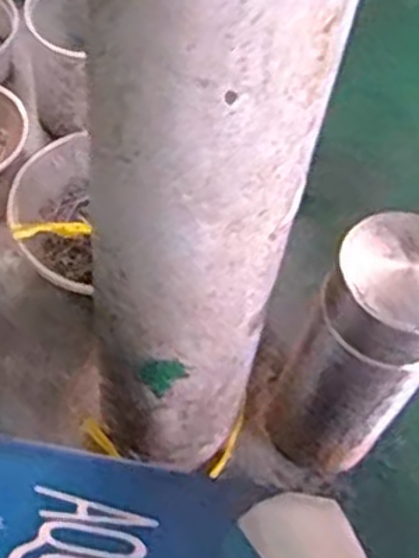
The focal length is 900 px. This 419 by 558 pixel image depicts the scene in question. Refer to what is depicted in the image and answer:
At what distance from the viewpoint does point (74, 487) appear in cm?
52.1

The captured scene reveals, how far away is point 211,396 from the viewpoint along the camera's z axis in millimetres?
615

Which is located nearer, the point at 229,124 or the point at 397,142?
the point at 229,124

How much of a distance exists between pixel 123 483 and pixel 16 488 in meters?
0.07

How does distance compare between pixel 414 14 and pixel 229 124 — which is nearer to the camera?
pixel 229 124

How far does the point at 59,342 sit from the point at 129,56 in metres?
0.45

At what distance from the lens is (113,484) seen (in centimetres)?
53.8

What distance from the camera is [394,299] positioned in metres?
0.53

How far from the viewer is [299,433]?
0.71 meters

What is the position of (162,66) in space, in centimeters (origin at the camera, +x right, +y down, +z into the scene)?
(-1.8, -8.1, 33.7)

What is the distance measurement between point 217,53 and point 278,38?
0.074 feet

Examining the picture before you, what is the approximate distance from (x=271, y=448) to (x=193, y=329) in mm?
258

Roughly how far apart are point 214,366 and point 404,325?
0.11 metres

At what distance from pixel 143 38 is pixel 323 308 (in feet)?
0.95

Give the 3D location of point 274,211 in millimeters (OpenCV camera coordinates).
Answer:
(30, -33, 437)

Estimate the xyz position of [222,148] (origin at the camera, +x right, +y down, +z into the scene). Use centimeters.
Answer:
(0.5, -5.4, 37.4)

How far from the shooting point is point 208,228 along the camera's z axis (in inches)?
16.79

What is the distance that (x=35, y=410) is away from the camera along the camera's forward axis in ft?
2.40

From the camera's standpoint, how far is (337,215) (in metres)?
0.91

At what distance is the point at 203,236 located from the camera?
43.2 cm
